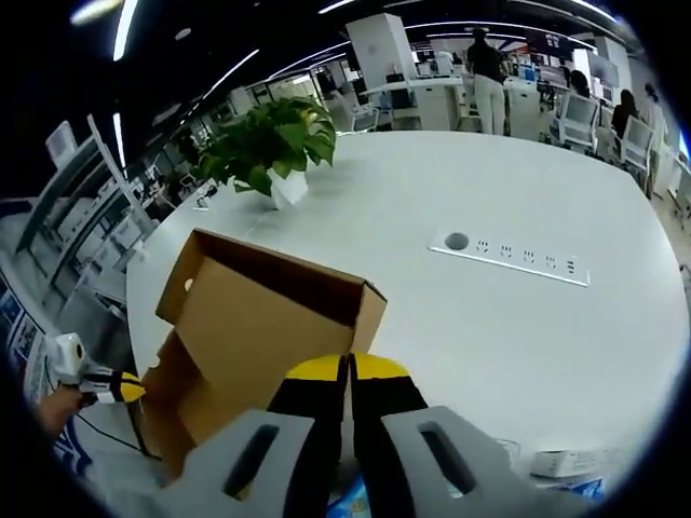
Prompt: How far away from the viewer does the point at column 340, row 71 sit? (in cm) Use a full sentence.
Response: From the lens, the point at column 340, row 71 is about 431.5 cm away.

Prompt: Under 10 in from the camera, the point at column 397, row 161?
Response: no

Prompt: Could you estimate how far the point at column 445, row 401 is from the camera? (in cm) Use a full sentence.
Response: The depth of the point at column 445, row 401 is 19.3 cm.

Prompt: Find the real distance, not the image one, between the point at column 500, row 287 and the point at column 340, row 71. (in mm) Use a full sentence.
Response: The vector from the point at column 500, row 287 to the point at column 340, row 71 has a length of 6160 mm.

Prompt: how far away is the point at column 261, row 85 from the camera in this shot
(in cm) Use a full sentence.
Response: The estimated depth of the point at column 261, row 85 from the camera is 454.0 cm.

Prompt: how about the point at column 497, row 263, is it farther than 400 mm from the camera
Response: no

